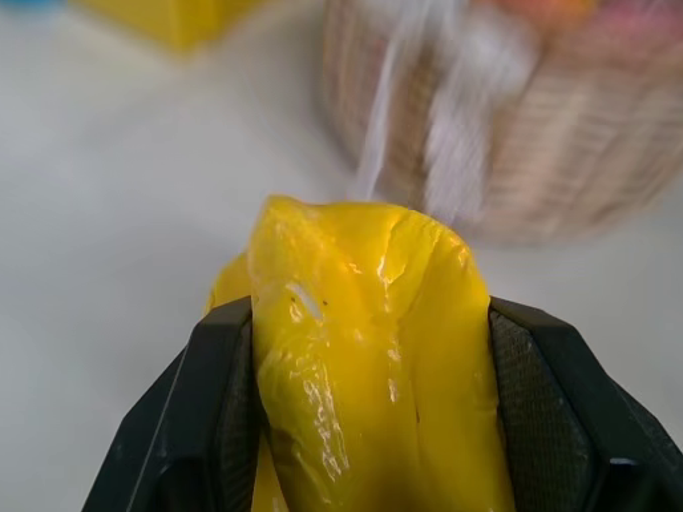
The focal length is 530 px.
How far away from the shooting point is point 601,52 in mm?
168

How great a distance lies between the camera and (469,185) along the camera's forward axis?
8.53 inches

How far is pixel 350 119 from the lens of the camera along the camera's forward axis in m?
0.244

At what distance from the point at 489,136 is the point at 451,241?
4.23 inches

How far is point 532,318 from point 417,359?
0.74 inches

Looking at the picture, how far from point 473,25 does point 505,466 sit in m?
0.135

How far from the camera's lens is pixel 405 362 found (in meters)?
0.084

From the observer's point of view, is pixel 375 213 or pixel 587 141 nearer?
pixel 375 213

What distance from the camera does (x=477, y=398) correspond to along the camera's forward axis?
0.082m

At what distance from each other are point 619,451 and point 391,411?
1.18 inches

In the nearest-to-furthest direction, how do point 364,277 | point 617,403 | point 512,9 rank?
point 617,403
point 364,277
point 512,9

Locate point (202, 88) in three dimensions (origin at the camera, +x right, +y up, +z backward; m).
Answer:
(-0.077, 0.092, -0.291)

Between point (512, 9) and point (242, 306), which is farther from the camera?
point (512, 9)

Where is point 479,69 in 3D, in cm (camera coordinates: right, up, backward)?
(4.5, 6.1, -17.5)

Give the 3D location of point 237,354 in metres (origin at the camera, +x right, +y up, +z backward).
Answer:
(-0.015, -0.014, -0.073)

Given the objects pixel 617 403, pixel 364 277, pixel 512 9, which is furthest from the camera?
pixel 512 9

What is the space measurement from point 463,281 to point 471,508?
0.039 meters

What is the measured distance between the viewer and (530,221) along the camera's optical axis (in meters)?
0.233

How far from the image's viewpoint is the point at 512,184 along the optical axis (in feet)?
0.704

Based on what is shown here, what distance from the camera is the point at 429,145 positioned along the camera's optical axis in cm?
20.9

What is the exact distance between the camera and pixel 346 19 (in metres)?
0.213

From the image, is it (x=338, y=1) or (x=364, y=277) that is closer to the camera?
(x=364, y=277)
